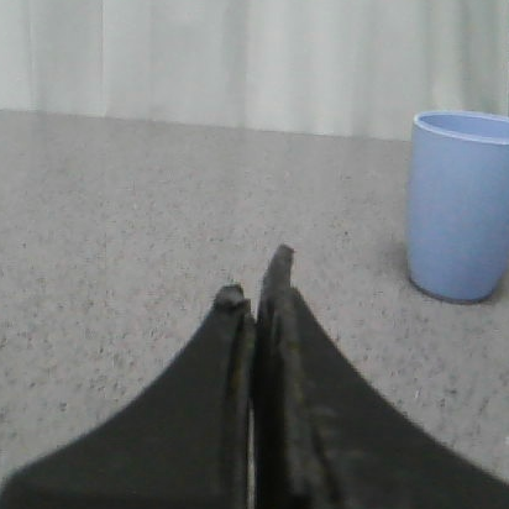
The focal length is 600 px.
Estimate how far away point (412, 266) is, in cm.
39.6
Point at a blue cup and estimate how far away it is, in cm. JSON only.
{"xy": [477, 161], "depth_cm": 34.0}
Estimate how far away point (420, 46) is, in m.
0.75
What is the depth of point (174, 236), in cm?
44.3
